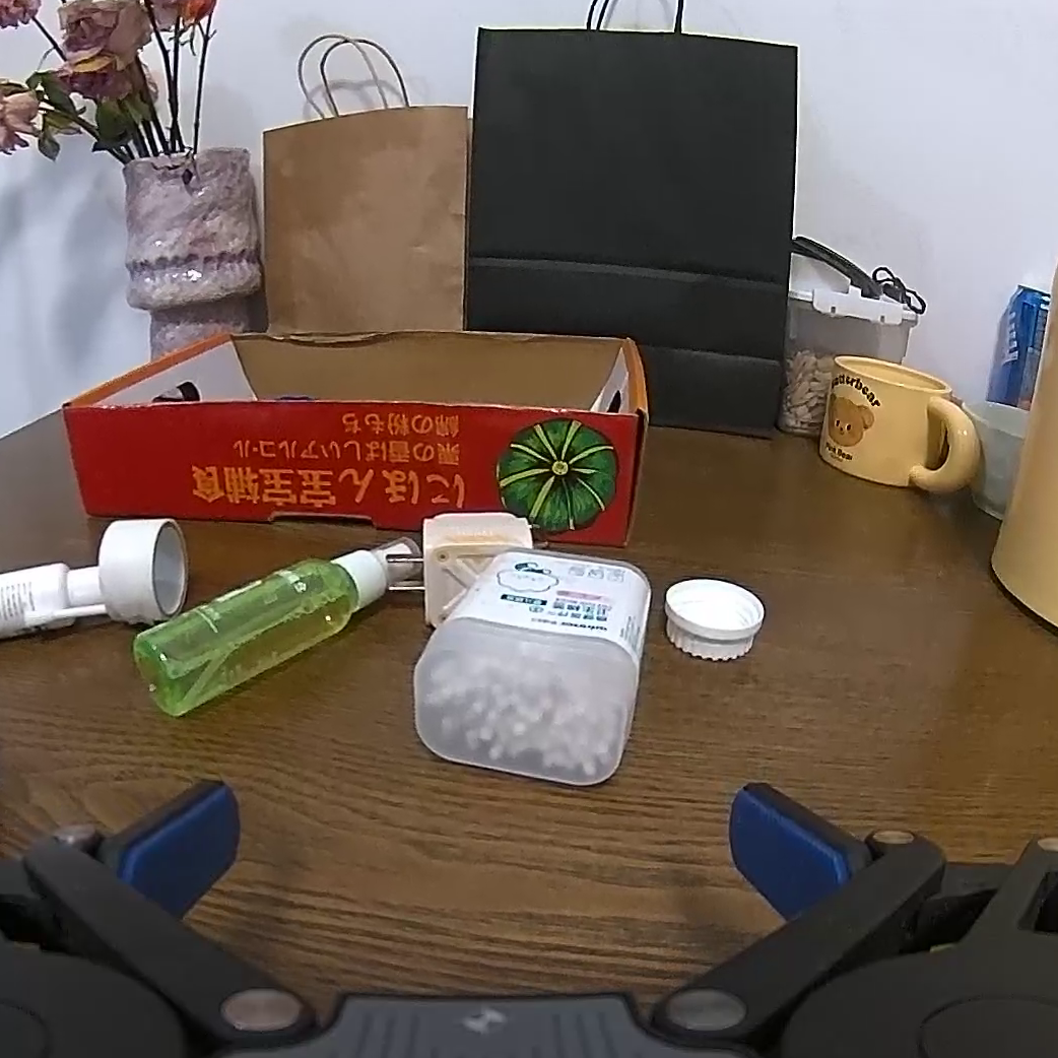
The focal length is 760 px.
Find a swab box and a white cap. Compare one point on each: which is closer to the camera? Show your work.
Swab box: at (537, 665), depth: about 21.7 cm
White cap: at (715, 616), depth: about 29.2 cm
Compare the depths: 21.7 < 29.2
Answer: swab box
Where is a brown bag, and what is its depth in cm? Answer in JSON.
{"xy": [367, 218], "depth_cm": 60.0}
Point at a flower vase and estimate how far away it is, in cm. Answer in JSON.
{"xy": [194, 234], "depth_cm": 58.3}
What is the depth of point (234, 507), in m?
0.40
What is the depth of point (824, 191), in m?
0.57
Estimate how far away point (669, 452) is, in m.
0.53
